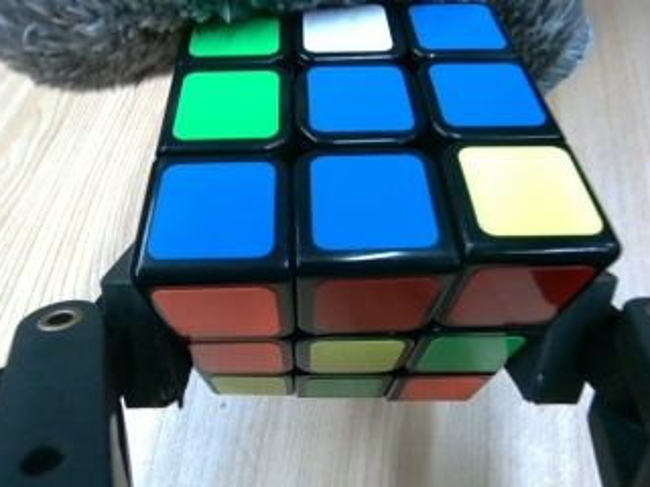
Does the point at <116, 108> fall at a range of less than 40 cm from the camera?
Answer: Yes.
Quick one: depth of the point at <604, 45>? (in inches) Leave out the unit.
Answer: 8.0
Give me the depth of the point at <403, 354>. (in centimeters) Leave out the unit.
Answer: 8.3
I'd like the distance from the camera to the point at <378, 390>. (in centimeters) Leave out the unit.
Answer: 10.3
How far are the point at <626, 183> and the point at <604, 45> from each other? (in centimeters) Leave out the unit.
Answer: 7.8
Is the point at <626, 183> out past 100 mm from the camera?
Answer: Yes.
